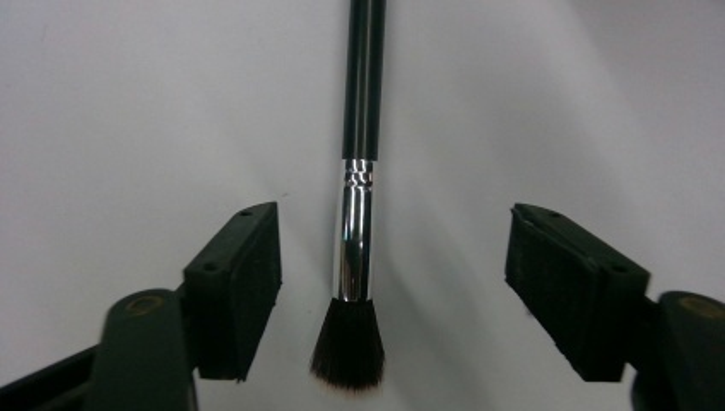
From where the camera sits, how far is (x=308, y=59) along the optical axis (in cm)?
12.7

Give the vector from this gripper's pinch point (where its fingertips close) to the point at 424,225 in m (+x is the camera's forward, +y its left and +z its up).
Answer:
(0.020, -0.014, -0.001)

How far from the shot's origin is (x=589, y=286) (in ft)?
0.222

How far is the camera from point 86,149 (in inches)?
4.99

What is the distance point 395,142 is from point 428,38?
38mm

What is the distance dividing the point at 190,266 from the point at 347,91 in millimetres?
79

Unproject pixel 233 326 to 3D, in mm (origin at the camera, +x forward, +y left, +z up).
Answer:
(66, 23, -22)

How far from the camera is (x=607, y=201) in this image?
0.134 meters

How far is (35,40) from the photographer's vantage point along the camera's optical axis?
4.88 inches

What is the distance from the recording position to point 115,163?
0.418ft

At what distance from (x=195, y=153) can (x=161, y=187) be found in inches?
0.67

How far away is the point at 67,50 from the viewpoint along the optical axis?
0.409ft

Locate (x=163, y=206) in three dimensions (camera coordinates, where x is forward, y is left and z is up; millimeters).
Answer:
(129, 69, -1)

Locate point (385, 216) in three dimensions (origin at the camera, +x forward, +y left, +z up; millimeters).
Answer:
(132, -8, -4)

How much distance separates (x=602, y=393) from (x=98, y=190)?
0.195m

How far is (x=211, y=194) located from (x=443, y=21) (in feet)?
0.329

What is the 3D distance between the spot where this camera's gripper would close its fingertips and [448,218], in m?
0.030

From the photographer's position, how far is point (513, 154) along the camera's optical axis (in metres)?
0.132

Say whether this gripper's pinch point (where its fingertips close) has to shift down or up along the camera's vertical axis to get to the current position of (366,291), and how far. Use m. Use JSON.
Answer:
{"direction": "down", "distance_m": 0.022}

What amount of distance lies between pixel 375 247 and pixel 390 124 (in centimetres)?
4.4

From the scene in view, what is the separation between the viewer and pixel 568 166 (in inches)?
5.21

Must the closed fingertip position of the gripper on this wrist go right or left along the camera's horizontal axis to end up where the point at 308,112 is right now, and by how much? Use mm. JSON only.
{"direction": "left", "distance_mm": 27}
